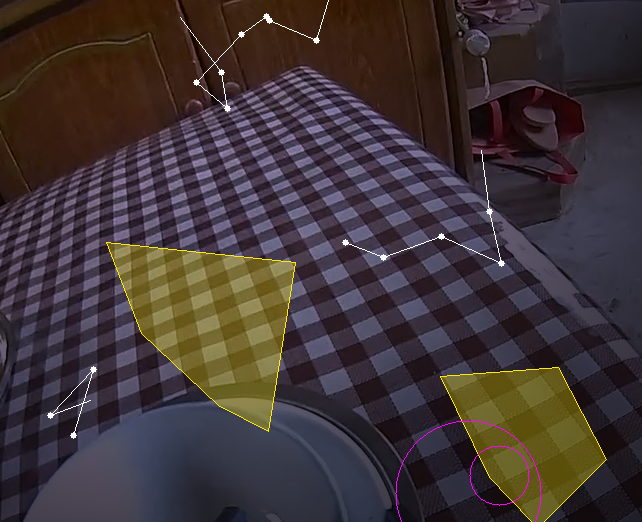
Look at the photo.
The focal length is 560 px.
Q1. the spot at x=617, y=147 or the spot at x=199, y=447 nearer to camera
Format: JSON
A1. {"estimate": "spot at x=199, y=447"}

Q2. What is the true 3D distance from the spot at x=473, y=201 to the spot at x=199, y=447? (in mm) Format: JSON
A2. {"estimate_mm": 312}

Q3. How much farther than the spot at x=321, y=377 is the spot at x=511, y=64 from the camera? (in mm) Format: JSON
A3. {"estimate_mm": 1005}

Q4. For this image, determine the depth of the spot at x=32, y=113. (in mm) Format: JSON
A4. {"estimate_mm": 765}

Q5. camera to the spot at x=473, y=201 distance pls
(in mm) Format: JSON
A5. {"estimate_mm": 421}

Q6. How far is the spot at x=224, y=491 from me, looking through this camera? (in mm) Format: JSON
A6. {"estimate_mm": 166}

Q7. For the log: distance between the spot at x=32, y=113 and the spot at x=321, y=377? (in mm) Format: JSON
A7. {"estimate_mm": 702}

